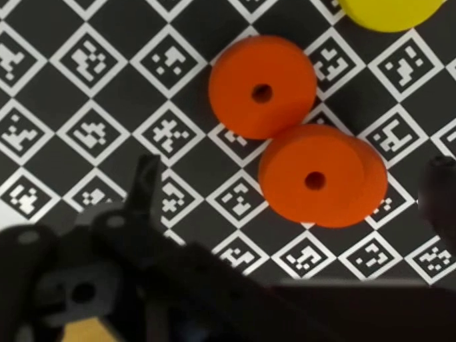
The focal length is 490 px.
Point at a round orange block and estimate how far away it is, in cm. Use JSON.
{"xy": [263, 84], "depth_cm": 17.4}
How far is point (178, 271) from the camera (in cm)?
9.0
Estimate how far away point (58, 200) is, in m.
0.193
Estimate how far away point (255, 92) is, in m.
0.175
